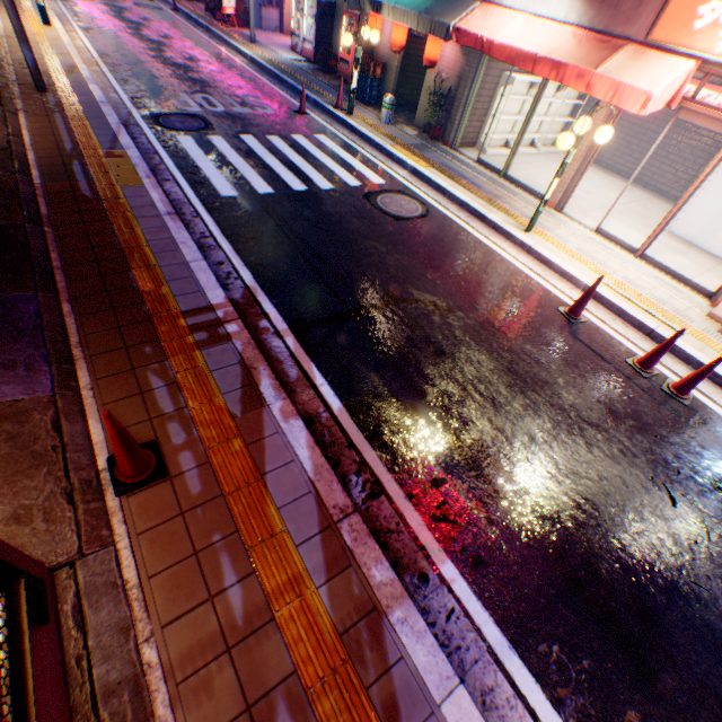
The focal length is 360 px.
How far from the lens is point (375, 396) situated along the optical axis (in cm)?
441

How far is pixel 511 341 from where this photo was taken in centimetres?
564

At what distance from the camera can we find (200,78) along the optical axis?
1223 cm

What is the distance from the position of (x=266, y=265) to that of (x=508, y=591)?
17.2ft

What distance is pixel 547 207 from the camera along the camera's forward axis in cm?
920

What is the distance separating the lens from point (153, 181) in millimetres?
6547

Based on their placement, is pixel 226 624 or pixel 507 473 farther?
pixel 507 473

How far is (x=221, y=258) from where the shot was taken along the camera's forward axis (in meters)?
5.69

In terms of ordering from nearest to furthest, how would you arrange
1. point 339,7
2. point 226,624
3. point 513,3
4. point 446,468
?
point 226,624, point 446,468, point 513,3, point 339,7

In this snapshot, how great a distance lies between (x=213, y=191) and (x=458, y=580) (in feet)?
25.0

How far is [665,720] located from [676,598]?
1.05 m

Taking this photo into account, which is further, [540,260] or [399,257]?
[540,260]

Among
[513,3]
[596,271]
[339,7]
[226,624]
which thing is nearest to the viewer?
[226,624]

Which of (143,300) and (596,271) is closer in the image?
(143,300)

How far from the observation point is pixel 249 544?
9.48ft

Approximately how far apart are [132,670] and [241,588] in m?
0.74

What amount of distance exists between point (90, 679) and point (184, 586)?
64 centimetres

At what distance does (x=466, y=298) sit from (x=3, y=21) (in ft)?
57.7

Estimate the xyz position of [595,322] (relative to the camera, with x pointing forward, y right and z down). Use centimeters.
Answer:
(646, 419, -70)

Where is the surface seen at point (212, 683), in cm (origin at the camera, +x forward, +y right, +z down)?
(233, -96, 208)

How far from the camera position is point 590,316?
656 cm

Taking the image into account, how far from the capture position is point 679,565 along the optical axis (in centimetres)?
367

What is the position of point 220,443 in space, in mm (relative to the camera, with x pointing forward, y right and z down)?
(3420, -1331, 786)
